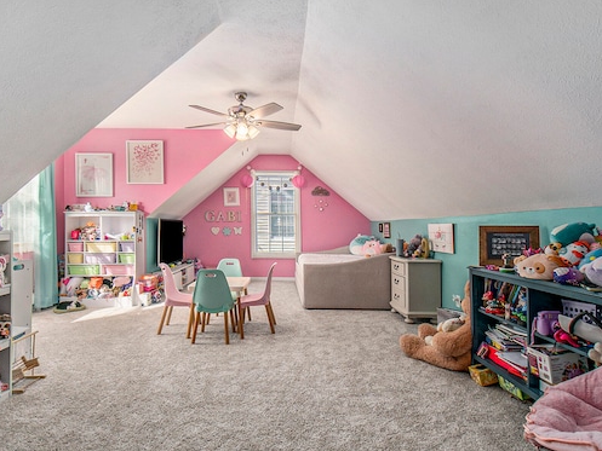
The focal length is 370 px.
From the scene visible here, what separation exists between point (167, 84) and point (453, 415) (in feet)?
12.0

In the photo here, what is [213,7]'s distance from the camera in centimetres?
230

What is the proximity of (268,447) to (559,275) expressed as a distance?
68.0 inches

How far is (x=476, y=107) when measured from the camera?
2220 mm

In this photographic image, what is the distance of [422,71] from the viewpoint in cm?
224

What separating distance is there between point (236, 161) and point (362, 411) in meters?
5.19

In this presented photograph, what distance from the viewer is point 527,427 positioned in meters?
1.39

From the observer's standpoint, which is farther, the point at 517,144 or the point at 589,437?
the point at 517,144

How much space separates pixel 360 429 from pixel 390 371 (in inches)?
35.7

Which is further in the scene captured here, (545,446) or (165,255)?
(165,255)

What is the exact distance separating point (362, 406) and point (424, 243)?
272 cm

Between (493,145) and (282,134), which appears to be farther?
(282,134)

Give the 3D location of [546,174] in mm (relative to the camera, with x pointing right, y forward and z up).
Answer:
(1493, 2377, 309)

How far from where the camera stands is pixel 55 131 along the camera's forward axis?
2361 mm

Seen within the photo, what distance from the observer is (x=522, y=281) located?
2273mm

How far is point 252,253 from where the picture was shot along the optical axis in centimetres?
762

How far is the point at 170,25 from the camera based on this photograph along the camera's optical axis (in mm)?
2174

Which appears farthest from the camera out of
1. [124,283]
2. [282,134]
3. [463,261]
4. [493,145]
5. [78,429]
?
[282,134]

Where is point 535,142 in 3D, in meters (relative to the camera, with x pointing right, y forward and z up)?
(1.29, 2.16, 0.46)

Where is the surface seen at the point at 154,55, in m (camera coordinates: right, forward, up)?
(-0.95, 2.34, 1.09)

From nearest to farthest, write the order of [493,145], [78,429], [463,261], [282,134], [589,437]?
1. [589,437]
2. [78,429]
3. [493,145]
4. [463,261]
5. [282,134]

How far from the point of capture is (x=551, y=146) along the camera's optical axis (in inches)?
83.0

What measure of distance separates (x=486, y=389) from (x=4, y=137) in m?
3.42
